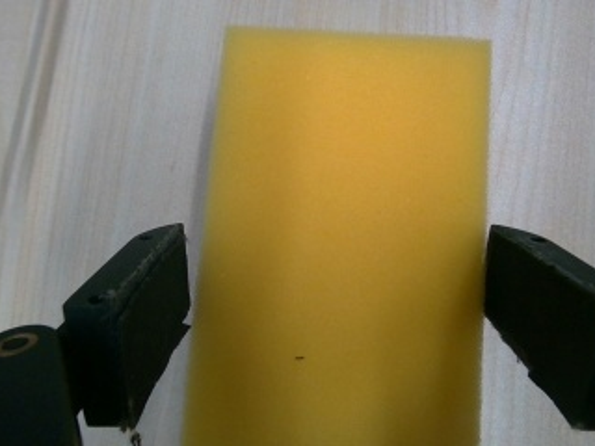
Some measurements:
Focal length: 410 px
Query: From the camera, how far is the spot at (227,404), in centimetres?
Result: The camera is 7.9cm from the spot at (227,404).
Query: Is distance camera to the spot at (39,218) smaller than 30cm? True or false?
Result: true
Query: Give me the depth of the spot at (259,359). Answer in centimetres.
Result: The spot at (259,359) sits about 8.0cm away.
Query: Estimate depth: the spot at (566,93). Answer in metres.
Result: Its depth is about 0.136m.
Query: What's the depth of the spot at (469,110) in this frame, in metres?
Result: 0.094m from the camera.
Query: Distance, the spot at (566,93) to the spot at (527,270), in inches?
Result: I'd say 3.5in.
